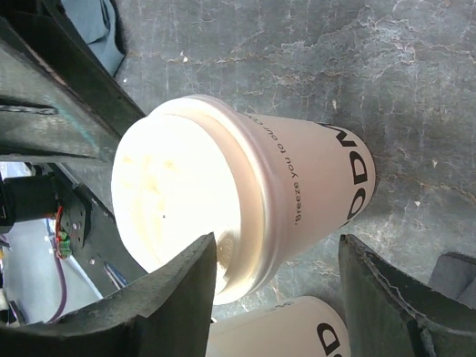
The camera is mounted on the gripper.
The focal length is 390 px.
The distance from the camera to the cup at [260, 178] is 14.2cm.
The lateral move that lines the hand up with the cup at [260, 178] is 0.6cm left.
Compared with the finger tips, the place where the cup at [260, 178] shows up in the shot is higher.
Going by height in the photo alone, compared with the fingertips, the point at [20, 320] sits lower.
